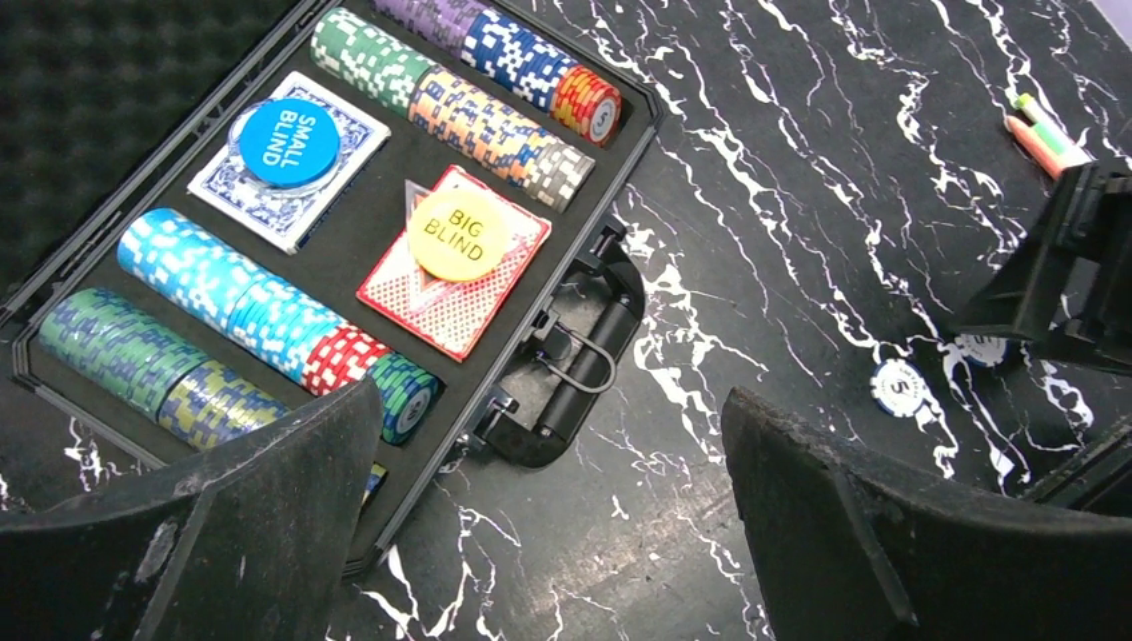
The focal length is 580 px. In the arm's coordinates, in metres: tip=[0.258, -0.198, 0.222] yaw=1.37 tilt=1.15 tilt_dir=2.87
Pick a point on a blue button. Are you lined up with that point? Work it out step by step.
Blue button: pixel (289, 136)
Going straight down, the gripper lands at: (504, 442)
Offset right in the picture ≈ -0.118 m
Offset up in the picture ≈ 0.152 m
Picture right, in the arm's axes = (cos(yaw), sin(yaw)) = (cos(1.37), sin(1.37)) = (0.199, 0.980)
Picture up, in the arm's axes = (-sin(yaw), cos(yaw)) = (-0.980, 0.199)
Move = offset right * picture right + offset up * picture up = -0.118 * (0.199, 0.980) + 0.152 * (-0.980, 0.199) = (-0.172, -0.085) m
New position = tip + move = (0.258, -0.198) + (-0.172, -0.085) = (0.086, -0.283) m
Distance to move = sqrt((-0.172)^2 + (-0.085)^2) = 0.192 m
Lined up (within 0.02 m)? 0.192 >= 0.02, so no
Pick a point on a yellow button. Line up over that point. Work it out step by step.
Yellow button: pixel (458, 227)
Going straight down, the gripper lands at: (504, 442)
Offset right in the picture ≈ -0.028 m
Offset up in the picture ≈ 0.104 m
Picture right, in the arm's axes = (cos(yaw), sin(yaw)) = (cos(1.37), sin(1.37)) = (0.199, 0.980)
Picture up, in the arm's axes = (-sin(yaw), cos(yaw)) = (-0.980, 0.199)
Move = offset right * picture right + offset up * picture up = -0.028 * (0.199, 0.980) + 0.104 * (-0.980, 0.199) = (-0.107, -0.007) m
New position = tip + move = (0.258, -0.198) + (-0.107, -0.007) = (0.151, -0.205) m
Distance to move = sqrt((-0.107)^2 + (-0.007)^2) = 0.107 m
Lined up already (within 0.02 m)? 0.107 >= 0.02, so no
